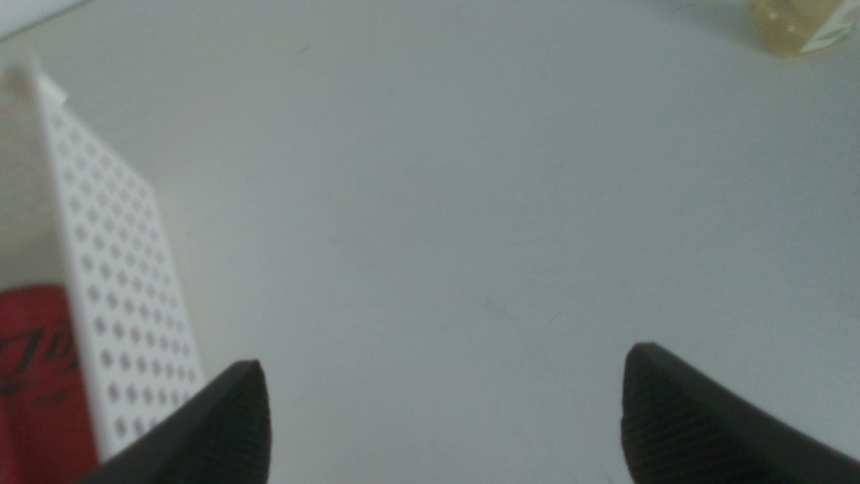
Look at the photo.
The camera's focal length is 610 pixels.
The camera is 0.387 m above the tabletop.
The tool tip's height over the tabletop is 0.264 m.
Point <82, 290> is 0.147 m above the tabletop.
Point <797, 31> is 0.025 m above the tabletop.
